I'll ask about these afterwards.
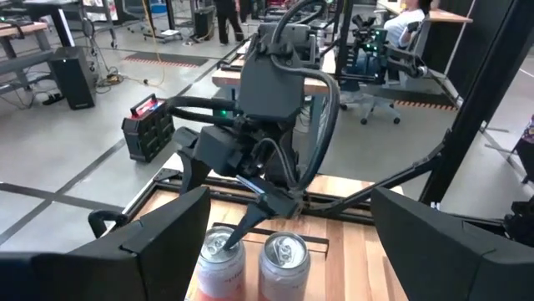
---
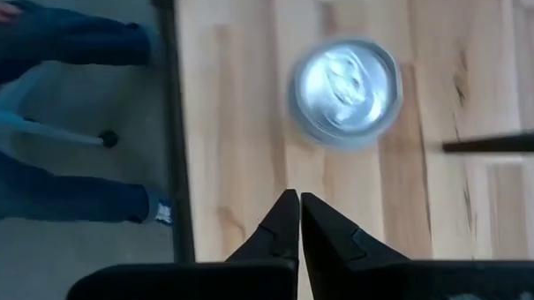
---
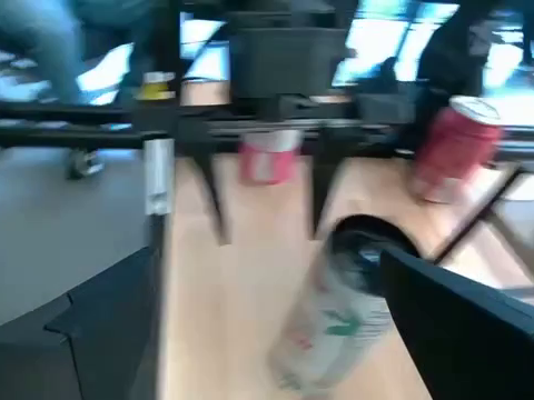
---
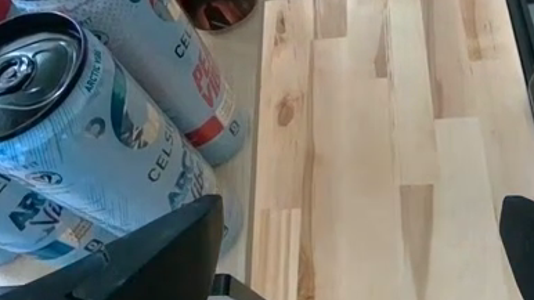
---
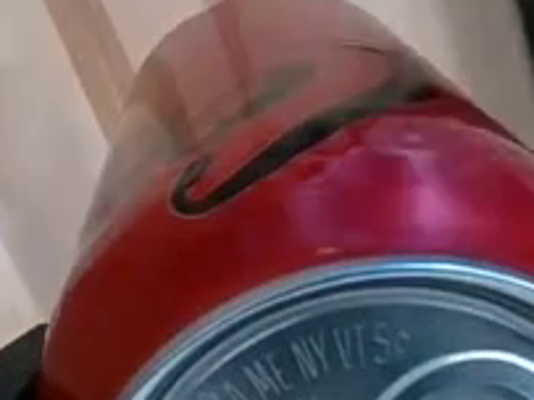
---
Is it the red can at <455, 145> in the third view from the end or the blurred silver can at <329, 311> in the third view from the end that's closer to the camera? The blurred silver can
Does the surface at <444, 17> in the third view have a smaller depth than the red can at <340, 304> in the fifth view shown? No
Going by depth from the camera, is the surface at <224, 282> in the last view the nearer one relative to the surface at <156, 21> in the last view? Yes
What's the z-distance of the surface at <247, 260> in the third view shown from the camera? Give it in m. Roughly 0.36 meters
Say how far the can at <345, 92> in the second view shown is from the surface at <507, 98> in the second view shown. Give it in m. Roughly 0.21 meters
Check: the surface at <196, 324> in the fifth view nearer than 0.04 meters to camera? No
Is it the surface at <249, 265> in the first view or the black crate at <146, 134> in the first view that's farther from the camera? The black crate at <146, 134> in the first view
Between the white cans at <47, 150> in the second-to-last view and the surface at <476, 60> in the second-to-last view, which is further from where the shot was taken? The surface at <476, 60> in the second-to-last view
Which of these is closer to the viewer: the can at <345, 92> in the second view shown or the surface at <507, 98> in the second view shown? The can at <345, 92> in the second view shown
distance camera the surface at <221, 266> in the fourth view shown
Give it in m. Roughly 0.27 meters
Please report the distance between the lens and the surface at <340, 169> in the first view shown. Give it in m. Roughly 2.30 meters
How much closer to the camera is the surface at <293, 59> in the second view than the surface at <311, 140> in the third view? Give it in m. 0.21 meters
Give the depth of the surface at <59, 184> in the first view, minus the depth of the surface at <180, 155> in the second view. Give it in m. 1.79 meters
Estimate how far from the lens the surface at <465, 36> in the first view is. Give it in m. Roughly 3.42 meters
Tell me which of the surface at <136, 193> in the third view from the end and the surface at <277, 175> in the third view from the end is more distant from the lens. The surface at <136, 193> in the third view from the end
